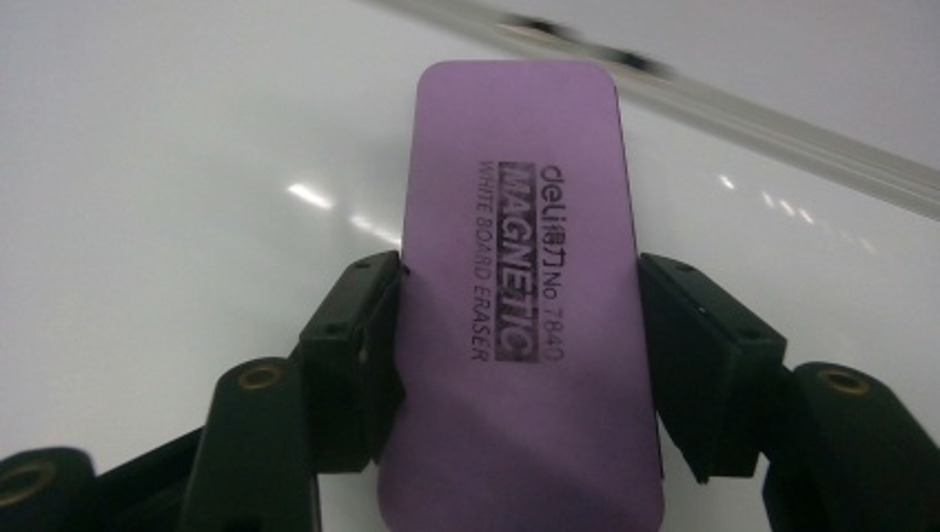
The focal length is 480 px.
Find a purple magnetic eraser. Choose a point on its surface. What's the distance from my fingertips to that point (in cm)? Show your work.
Where the fingertips would meet: pixel (507, 302), depth ≈ 11.2 cm
Purple magnetic eraser: pixel (524, 446), depth ≈ 8.0 cm
Ahead = object depth − fingertip depth = 8.0 − 11.2 = -3.2 cm
Right of the fingertips ≈ 0.0 cm
Down from the fingertips ≈ 2.2 cm
Straight-line distance = √(ahead² + right² + down²) = √((-3.2)² + 0.0² + 2.2²) = 3.9 cm
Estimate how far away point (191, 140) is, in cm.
14.7
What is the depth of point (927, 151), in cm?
15.9
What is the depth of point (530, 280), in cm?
8.8
